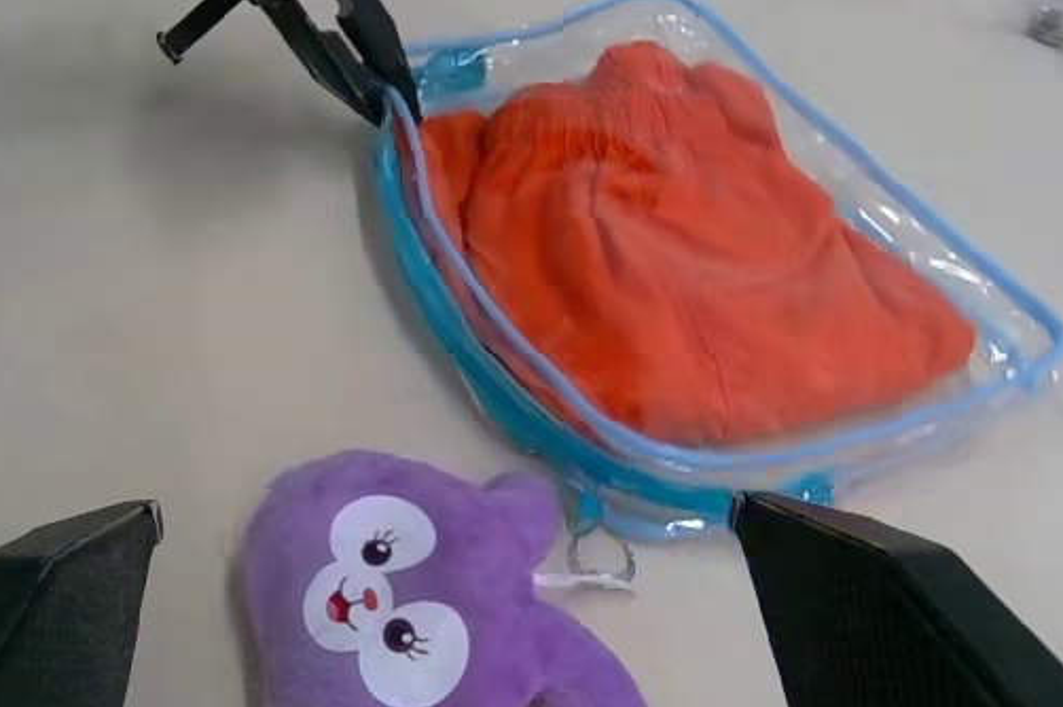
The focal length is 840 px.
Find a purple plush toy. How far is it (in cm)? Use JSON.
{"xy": [411, 644], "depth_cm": 19.3}
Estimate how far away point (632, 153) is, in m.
0.327
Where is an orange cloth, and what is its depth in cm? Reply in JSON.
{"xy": [627, 206], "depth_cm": 31.2}
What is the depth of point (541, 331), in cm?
28.4
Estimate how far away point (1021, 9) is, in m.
0.560
